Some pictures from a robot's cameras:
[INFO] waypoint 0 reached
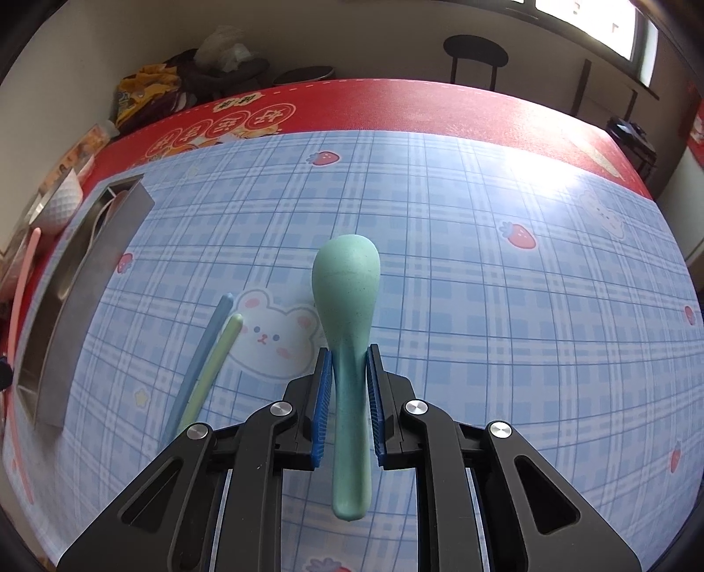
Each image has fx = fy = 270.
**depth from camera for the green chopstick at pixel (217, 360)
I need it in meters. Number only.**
0.143

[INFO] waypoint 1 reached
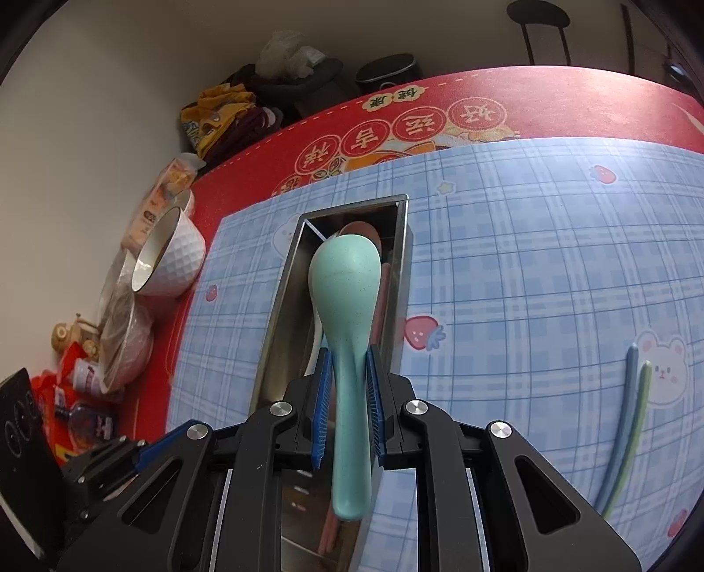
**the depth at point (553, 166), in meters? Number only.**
0.170

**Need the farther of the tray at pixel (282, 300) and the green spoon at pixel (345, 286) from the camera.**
tray

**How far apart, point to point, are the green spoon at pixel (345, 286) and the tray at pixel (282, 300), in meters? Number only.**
0.085

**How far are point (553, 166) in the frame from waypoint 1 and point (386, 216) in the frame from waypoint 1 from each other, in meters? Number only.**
0.165

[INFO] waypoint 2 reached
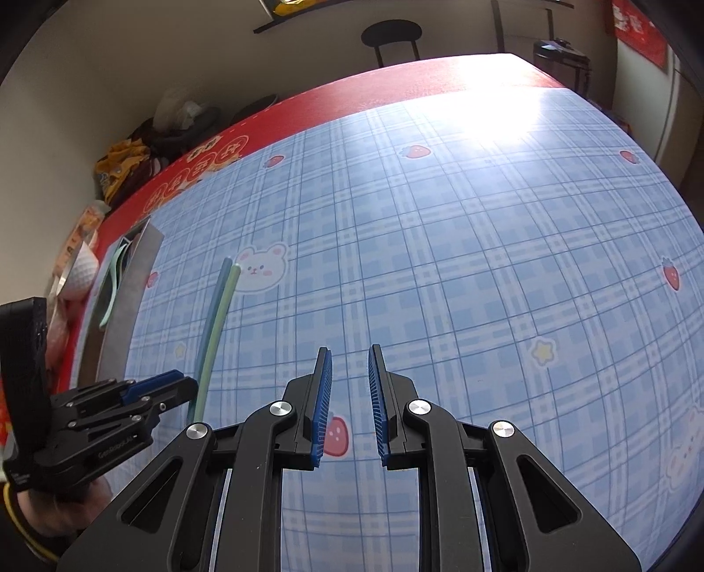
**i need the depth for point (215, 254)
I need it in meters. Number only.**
0.259

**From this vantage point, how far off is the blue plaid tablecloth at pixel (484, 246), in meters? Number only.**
0.168

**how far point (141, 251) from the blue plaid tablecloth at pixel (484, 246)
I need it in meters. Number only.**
0.388

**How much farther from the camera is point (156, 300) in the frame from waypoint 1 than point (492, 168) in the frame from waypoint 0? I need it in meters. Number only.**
0.200

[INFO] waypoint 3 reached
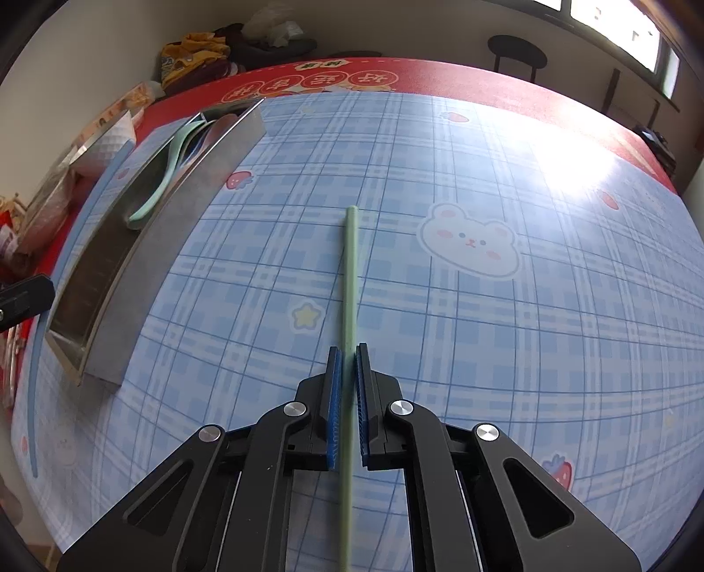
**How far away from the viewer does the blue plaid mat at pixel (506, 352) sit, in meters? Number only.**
0.119

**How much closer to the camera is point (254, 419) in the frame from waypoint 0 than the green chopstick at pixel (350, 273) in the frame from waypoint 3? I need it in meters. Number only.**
0.075

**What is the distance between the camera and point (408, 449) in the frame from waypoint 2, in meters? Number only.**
0.066

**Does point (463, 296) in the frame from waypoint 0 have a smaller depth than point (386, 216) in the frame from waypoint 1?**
Yes.

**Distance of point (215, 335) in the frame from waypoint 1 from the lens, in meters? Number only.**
0.284

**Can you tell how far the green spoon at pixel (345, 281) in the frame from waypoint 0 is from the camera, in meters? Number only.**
0.125

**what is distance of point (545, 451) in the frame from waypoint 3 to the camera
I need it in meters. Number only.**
0.091

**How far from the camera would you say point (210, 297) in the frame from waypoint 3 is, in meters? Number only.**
0.154

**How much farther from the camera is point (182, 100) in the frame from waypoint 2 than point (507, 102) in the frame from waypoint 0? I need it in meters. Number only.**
0.457

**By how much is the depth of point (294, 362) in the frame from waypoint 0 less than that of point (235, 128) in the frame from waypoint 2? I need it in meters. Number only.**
0.311

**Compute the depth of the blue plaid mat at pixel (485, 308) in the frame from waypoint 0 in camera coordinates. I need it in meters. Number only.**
0.147

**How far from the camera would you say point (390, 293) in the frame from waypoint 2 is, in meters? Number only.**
0.175

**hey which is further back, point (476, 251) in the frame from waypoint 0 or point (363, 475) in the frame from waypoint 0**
point (476, 251) in the frame from waypoint 0

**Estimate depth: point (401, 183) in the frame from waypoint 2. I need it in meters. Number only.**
0.219

